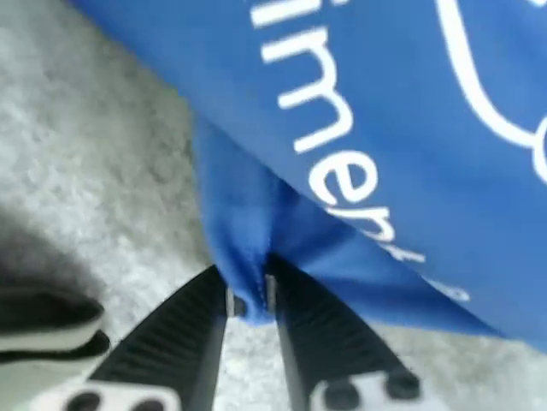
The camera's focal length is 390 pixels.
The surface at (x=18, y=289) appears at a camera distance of 4.5 in.
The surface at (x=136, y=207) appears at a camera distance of 4.4 in.
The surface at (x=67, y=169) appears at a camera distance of 4.1 in.
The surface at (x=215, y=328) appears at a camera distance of 4.0 in.
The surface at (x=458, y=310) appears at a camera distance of 5.2 in.
